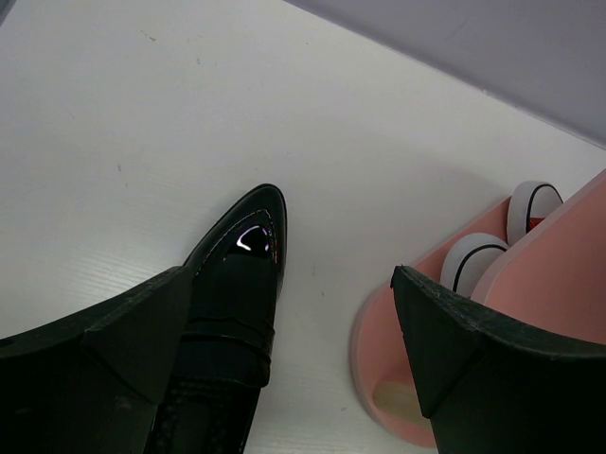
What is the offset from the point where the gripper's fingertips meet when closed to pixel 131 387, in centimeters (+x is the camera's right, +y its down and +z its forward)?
(-4.2, 2.6, -5.0)

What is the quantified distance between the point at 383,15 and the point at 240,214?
1.103ft

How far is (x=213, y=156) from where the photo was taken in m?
0.39

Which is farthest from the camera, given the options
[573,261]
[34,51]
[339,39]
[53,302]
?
[339,39]

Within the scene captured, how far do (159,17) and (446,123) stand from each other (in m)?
0.38

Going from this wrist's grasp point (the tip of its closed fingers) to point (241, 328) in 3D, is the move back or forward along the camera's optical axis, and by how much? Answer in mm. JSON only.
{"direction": "forward", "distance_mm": 132}

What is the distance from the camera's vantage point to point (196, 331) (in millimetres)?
276

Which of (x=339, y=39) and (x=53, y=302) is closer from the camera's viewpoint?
(x=53, y=302)

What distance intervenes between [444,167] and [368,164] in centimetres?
11.3

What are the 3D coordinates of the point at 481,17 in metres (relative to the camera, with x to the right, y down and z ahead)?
(0.217, -0.265, 0.452)

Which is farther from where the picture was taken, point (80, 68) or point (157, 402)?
point (80, 68)

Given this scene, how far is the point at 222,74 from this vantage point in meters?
0.42

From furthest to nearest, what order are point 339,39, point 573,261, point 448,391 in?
point 339,39 → point 573,261 → point 448,391

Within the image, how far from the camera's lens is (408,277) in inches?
5.19

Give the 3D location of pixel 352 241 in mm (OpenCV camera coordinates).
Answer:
(53, 11, 419)

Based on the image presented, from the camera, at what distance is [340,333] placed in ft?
1.28

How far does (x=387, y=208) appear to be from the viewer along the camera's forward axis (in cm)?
44.4

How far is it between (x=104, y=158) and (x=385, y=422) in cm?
37.5

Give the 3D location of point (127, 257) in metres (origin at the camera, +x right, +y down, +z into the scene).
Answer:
(-0.165, 0.024, 0.342)

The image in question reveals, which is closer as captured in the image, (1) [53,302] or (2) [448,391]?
(2) [448,391]

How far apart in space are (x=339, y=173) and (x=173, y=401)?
0.951ft

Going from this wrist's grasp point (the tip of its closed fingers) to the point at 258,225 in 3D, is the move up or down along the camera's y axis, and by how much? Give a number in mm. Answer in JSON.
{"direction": "up", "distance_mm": 22}

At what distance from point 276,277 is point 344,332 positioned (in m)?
0.11

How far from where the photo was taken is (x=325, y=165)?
43.1 centimetres

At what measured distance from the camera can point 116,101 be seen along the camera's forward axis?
0.37 metres

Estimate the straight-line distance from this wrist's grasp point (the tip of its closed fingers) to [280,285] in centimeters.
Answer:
21.8

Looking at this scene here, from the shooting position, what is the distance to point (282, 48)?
451 mm
